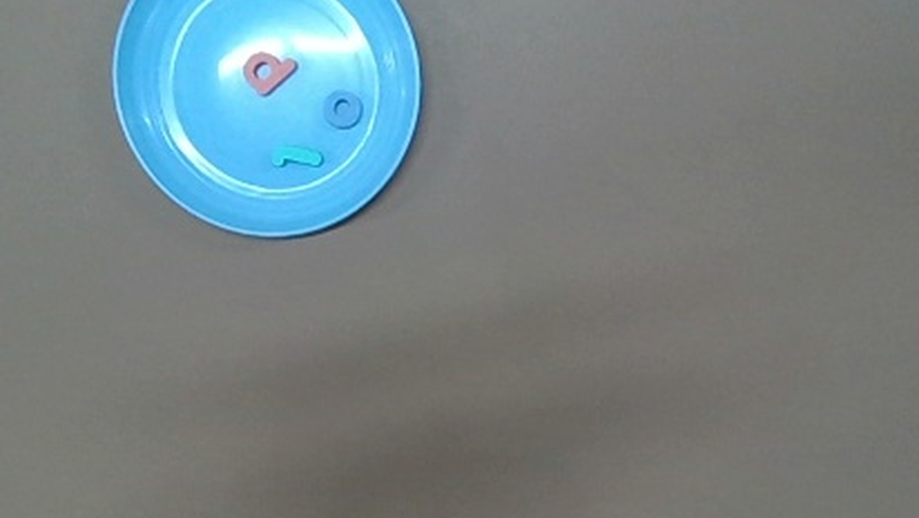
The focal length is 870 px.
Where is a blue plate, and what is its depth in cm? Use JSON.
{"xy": [264, 50], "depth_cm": 57.2}
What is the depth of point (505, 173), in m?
0.600
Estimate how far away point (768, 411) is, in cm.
64.3
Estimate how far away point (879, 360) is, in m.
0.639
